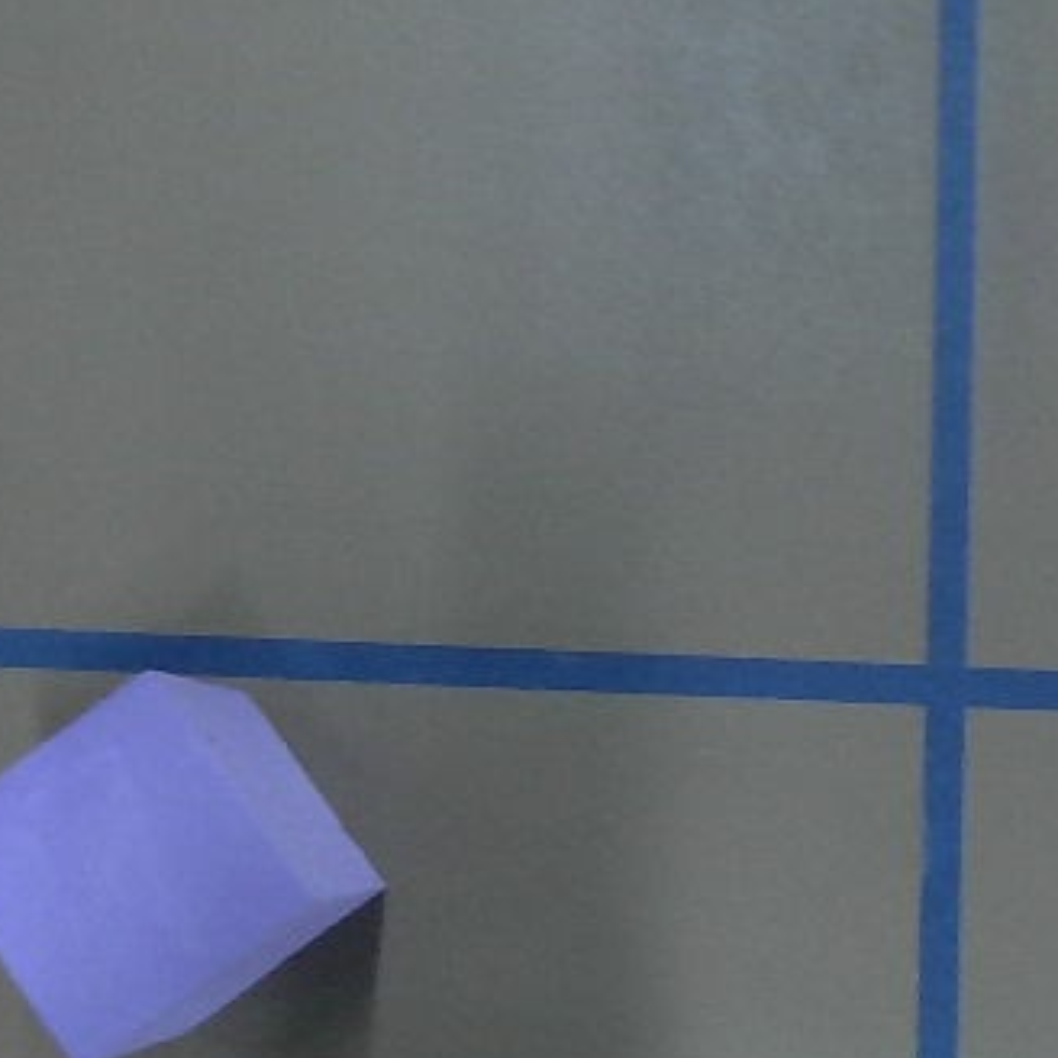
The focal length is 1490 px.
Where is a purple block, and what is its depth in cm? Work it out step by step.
Pixel: (156, 853)
Opposite edges: (4, 967), (294, 758)
Size in pixels = √((294 - 4)² + (967 - 758)²) = 357 px
Physical size ≈ 8.0 cm
Depth = focal length · physical size / size in pixels = 1490 · 8.0 / 357 = 33.4 cm
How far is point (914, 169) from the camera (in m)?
0.38
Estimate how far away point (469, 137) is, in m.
0.38
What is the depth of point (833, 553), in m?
0.37
